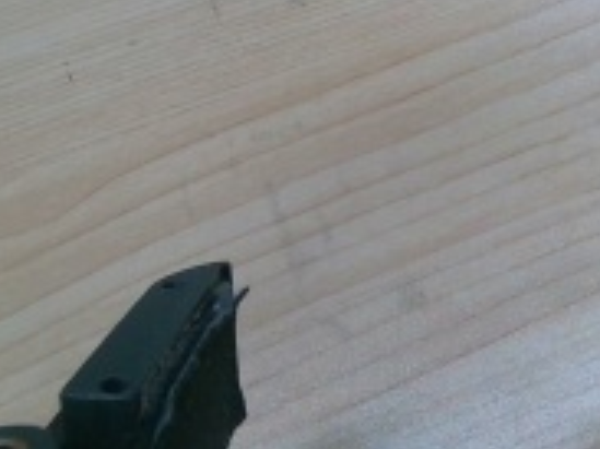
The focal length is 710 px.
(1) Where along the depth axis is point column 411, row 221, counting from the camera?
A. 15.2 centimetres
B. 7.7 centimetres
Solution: A
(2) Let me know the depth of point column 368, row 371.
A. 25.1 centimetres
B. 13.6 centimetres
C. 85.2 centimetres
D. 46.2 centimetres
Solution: B
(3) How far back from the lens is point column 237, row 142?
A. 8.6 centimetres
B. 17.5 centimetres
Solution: B
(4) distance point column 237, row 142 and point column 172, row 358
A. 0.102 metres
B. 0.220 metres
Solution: A
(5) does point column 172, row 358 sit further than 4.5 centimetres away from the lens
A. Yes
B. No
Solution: A
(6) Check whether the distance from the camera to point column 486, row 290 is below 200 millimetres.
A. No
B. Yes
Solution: B
